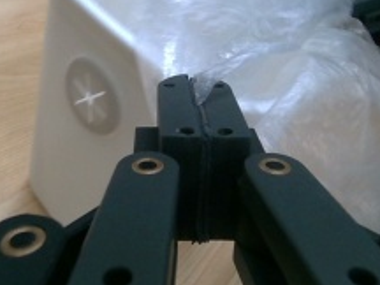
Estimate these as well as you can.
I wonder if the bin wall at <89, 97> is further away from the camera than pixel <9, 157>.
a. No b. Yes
a. No

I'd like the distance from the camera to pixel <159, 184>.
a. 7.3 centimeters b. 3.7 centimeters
a. 7.3 centimeters

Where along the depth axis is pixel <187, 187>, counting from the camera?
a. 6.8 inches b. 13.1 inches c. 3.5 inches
c. 3.5 inches

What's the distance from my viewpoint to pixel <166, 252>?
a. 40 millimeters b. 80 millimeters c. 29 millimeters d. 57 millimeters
d. 57 millimeters

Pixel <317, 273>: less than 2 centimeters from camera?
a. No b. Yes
a. No

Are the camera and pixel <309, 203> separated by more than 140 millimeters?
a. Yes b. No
b. No

